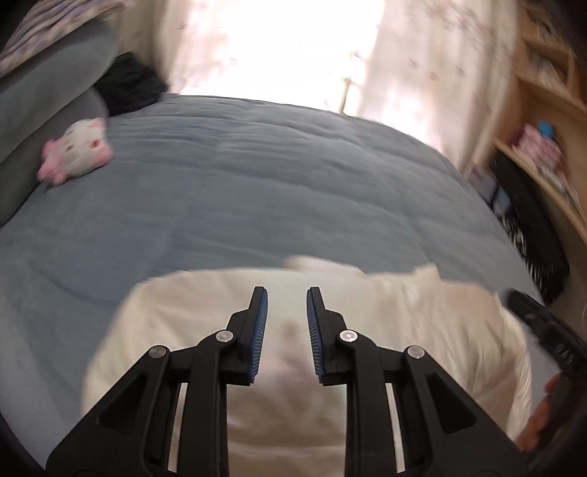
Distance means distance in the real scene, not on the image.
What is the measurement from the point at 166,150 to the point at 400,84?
1424mm

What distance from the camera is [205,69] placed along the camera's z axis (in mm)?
1096

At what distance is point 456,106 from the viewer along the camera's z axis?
43.76 inches

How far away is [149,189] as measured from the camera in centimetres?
42.3

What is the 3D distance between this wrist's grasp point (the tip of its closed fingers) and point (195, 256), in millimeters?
249

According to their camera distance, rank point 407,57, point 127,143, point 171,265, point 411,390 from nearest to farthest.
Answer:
1. point 411,390
2. point 171,265
3. point 127,143
4. point 407,57

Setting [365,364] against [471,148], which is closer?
[365,364]

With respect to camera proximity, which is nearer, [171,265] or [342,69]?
[171,265]

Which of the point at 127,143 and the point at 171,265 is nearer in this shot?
the point at 171,265

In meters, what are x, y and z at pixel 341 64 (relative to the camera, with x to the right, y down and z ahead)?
(0.314, -1.034, 1.087)

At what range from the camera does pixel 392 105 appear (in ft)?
4.058

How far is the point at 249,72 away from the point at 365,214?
121.1cm

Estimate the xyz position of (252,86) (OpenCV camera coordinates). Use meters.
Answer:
(-0.234, -0.911, 1.197)

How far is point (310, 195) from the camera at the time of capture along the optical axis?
509mm

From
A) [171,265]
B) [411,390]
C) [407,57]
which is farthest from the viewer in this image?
[407,57]

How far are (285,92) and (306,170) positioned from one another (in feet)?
3.172

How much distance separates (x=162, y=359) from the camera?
6.3 cm

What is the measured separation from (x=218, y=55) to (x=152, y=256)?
1364 mm

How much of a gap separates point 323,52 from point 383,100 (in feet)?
1.641

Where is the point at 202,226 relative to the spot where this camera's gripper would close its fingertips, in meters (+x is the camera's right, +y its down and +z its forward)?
(-0.155, -0.045, 0.250)

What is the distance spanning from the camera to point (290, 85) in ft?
3.921

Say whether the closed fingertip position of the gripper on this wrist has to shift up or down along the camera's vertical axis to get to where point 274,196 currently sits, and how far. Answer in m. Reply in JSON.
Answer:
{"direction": "up", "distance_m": 0.112}

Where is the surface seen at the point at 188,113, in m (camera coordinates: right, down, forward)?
(-0.429, -0.501, 0.796)

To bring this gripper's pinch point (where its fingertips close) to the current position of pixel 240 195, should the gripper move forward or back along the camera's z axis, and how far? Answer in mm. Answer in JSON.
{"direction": "forward", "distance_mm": 330}

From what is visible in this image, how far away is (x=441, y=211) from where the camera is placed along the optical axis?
1.888 ft

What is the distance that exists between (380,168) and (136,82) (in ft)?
4.310

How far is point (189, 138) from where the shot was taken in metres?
0.619
